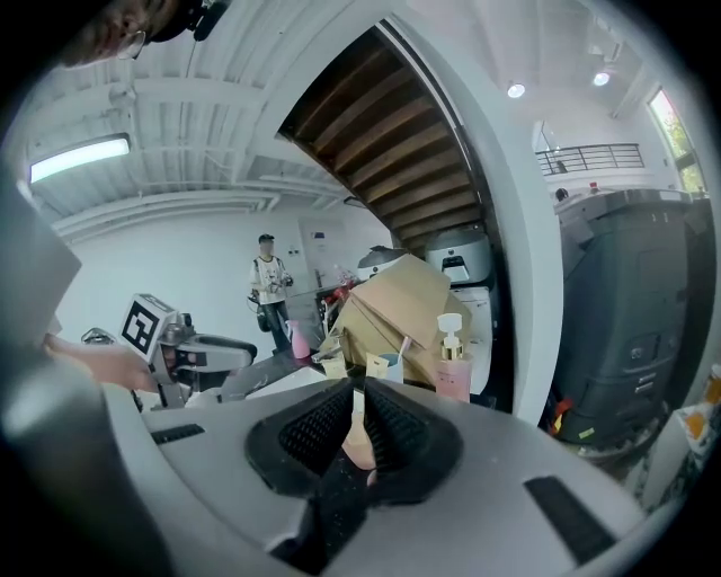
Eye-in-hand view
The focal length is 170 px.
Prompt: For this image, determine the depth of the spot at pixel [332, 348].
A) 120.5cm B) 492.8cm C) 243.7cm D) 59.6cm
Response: D)

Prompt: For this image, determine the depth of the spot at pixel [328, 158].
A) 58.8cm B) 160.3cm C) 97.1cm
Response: B)

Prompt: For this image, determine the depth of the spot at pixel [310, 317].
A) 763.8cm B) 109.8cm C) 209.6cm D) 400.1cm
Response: B)

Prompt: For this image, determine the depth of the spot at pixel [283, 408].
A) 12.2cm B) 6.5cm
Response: B)

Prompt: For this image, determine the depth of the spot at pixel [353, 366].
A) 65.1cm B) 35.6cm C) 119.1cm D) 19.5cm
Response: A)

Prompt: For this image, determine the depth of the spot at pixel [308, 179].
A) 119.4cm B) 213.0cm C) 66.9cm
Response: B)

